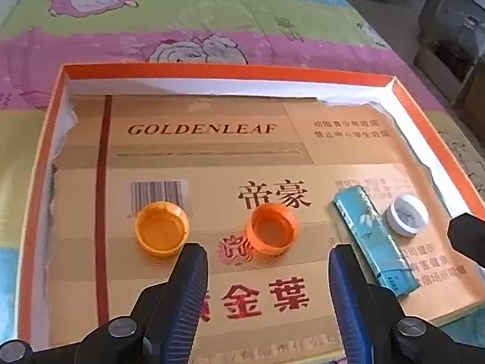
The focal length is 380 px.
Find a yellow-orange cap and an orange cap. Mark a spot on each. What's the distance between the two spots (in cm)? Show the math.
Yellow-orange cap: pixel (162, 228), depth ≈ 20.9 cm
Orange cap: pixel (272, 229), depth ≈ 23.0 cm
Offset across the image ≈ 6.3 cm
Depth offset = 23.0 - 20.9 = 2.1 cm
Straight-line distance = √(offset across the image² + depth offset²) = √(6.3² + 2.1²) = 6.6 cm
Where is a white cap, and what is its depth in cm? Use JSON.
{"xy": [408, 214], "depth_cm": 26.4}
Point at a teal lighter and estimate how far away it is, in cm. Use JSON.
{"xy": [374, 239], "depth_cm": 23.4}
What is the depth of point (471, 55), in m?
1.437
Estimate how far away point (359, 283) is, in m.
0.097
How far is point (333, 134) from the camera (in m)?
0.316
